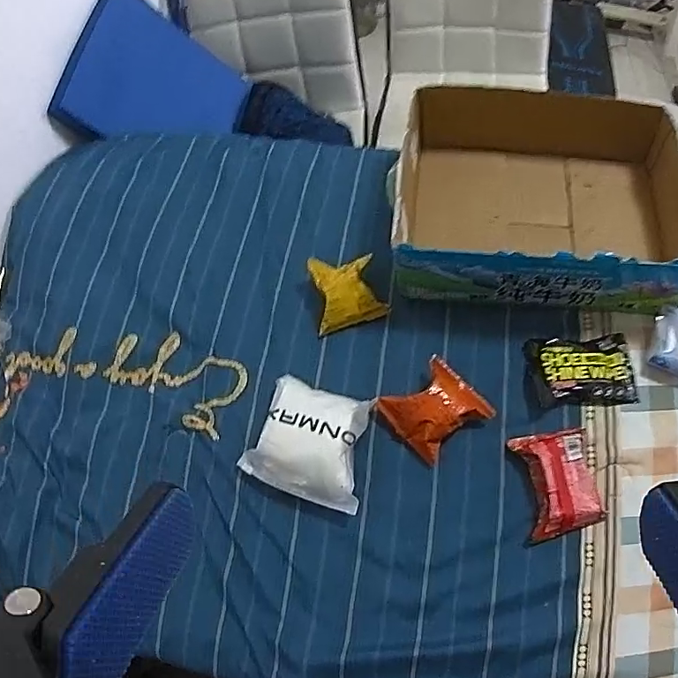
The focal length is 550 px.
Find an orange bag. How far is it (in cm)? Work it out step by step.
Location: (433, 408)
Edge pixels: (397, 437), (467, 383)
Size in the image = √((467 − 397)² + (437 − 383)²) = 88 px
True size ≈ 8.0 cm
Distance = focal length × true size ÷ size in the image = 550 × 8.0 ÷ 88 = 50.0 cm
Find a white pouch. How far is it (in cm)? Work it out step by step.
Location: (305, 443)
Edge pixels: (294, 495), (327, 391)
Size in the image = √((327 − 294)² + (495 − 391)²) = 109 px
True size ≈ 9.7 cm
Distance = focal length × true size ÷ size in the image = 550 × 9.7 ÷ 109 = 48.9 cm
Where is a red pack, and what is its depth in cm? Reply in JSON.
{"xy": [556, 483], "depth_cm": 44.4}
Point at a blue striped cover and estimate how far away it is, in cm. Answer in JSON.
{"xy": [131, 274], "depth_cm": 57.1}
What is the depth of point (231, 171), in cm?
64.9
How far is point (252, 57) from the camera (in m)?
1.00
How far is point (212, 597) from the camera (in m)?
0.42
